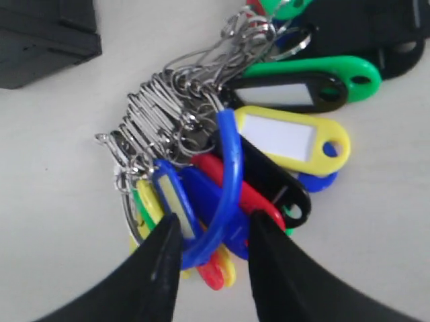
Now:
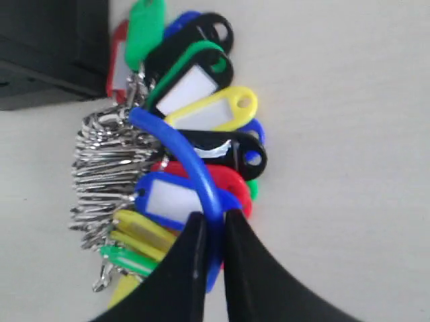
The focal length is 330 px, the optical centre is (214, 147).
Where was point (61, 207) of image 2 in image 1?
[79, 170]
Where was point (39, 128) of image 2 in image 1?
[48, 99]
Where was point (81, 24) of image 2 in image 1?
out of view
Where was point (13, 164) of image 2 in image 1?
[32, 138]
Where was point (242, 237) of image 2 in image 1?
on the gripper
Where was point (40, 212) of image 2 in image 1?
[63, 178]
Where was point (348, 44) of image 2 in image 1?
out of view
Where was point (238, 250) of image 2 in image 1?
on the gripper
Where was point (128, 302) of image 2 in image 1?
on the gripper
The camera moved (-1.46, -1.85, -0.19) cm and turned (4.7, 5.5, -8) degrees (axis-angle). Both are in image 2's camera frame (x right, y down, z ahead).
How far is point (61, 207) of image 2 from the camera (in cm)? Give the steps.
Same point in image 1: (79, 170)
Lens distortion: small
Without the rotation = (79, 170) rotated by (-4.7, -5.5, 8) degrees = (35, 177)
Shift in y = 177 − 207 = -30 px
Pixels from centre = 177 − 147 = 30 px
Depth = (focal length × move down − pixels from centre × move ahead) ÷ shift = (330 × (-1.85) − 30 × (-0.19)) ÷ (-30) = (-610.5 − (-5.7)) ÷ (-30) = -604.8 ÷ (-30) = 20.2 cm
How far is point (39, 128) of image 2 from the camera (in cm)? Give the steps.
Same point in image 1: (48, 99)
Lens distortion: small
Without the rotation = (48, 99) rotated by (-4.7, -5.5, 8) degrees = (15, 99)
Shift in y = 99 − 128 = -29 px
Pixels from centre = 99 − 147 = -48 px
Depth = (focal length × move down − pixels from centre × move ahead) ÷ shift = (330 × (-1.85) − (-48) × (-0.19)) ÷ (-29) = (-610.5 − 9.12) ÷ (-29) = -619.62 ÷ (-29) = 21.4 cm
